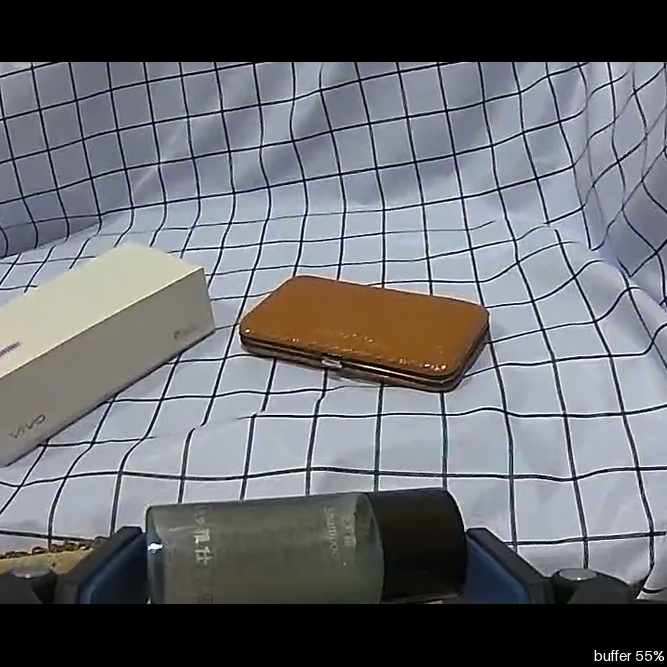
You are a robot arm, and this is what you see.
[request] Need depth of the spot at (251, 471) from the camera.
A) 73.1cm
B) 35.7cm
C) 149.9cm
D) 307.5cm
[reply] B) 35.7cm
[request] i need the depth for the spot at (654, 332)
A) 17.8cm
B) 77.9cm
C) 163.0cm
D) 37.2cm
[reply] D) 37.2cm
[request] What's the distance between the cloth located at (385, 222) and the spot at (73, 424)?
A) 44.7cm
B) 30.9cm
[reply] B) 30.9cm
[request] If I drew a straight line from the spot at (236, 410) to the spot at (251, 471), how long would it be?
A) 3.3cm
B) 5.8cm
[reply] B) 5.8cm
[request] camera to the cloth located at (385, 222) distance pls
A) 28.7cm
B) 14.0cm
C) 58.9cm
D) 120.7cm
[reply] C) 58.9cm
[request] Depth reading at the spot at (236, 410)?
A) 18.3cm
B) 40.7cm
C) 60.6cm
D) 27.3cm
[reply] B) 40.7cm
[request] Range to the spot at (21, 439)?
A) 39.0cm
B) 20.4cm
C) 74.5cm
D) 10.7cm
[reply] A) 39.0cm
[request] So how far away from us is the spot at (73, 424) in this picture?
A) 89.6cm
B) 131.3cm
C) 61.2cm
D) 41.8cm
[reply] D) 41.8cm
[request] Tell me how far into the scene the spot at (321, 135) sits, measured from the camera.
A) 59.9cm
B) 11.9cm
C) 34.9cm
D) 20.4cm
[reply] A) 59.9cm
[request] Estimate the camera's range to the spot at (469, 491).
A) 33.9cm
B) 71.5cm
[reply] A) 33.9cm
